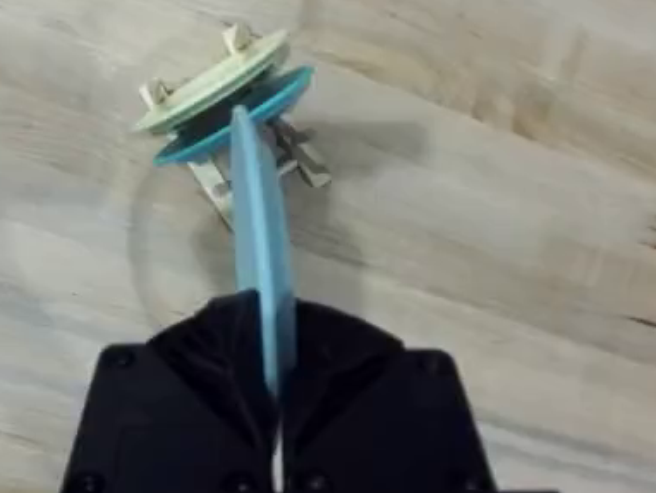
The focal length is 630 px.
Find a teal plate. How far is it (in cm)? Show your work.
Pixel: (268, 97)
Opposite edges: (155, 164), (314, 71)
Apparent span = √((314 - 155)² + (164 - 71)²) = 184 px
Physical span ≈ 10.9 cm
Depth = focal length · physical span / apparent span = 630 · 10.9 / 184 = 37.3 cm
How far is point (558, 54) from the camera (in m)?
0.48
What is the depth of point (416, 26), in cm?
46.1
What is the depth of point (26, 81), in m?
0.44
